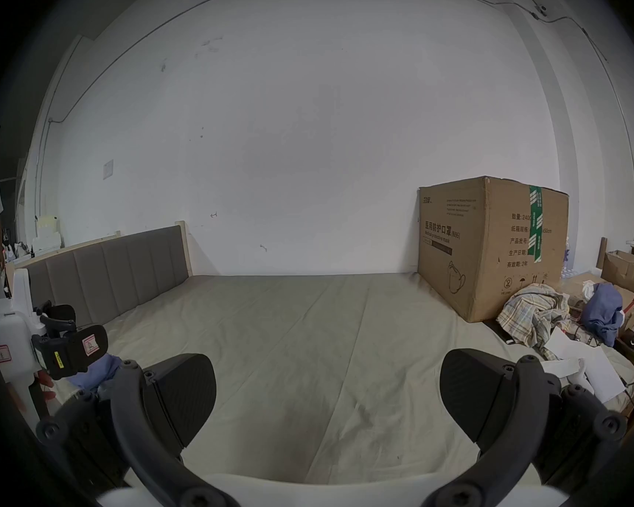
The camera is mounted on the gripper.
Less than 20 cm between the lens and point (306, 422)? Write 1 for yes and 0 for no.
0
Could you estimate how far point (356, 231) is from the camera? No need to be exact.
112 cm
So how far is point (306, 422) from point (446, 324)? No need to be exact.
53 cm
